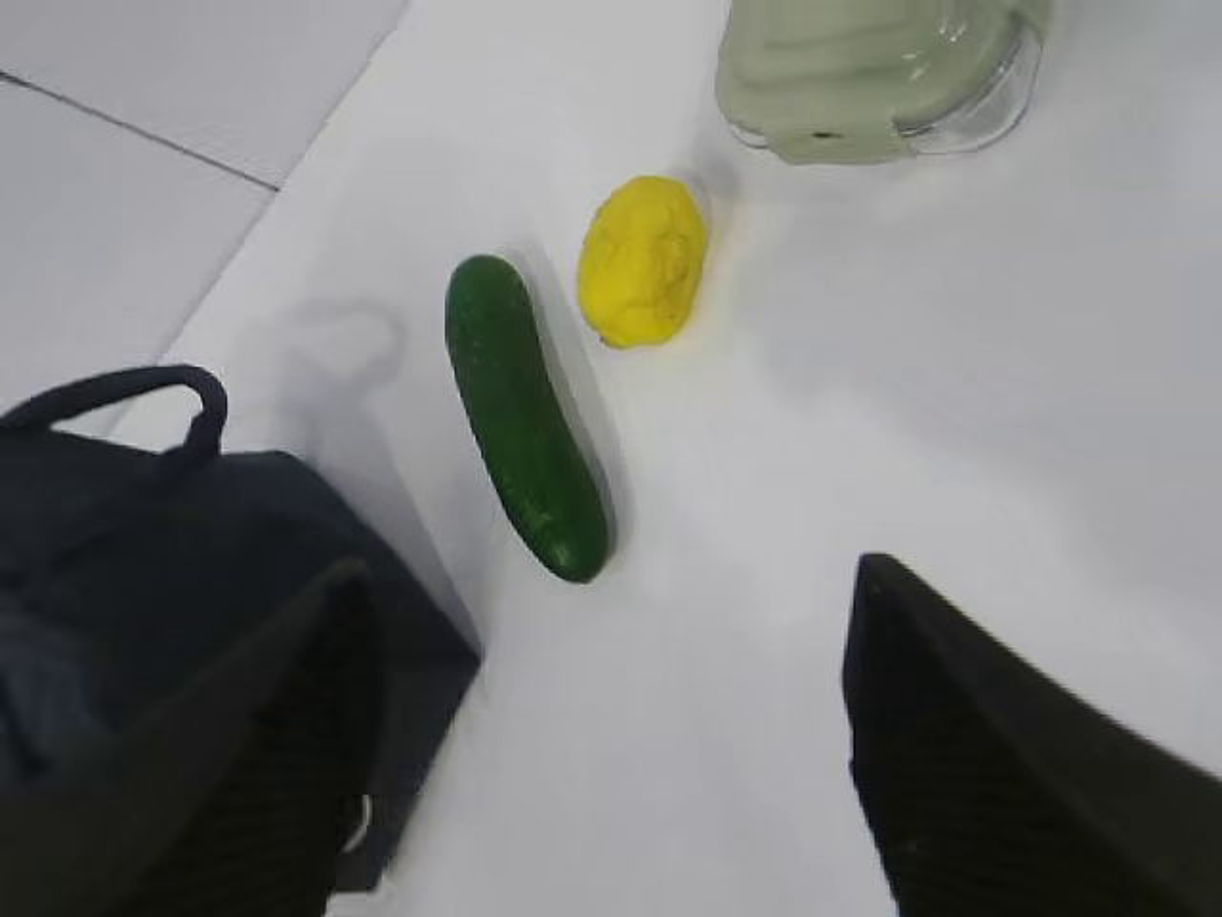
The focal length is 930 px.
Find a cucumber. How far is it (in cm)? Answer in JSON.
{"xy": [545, 486], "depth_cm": 37.2}
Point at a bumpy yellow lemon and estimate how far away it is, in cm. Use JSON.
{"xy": [646, 243], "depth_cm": 35.4}
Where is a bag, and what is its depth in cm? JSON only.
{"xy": [235, 682], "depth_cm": 8.7}
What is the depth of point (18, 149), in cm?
59.0
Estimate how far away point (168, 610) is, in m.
0.336
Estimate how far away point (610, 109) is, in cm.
44.2
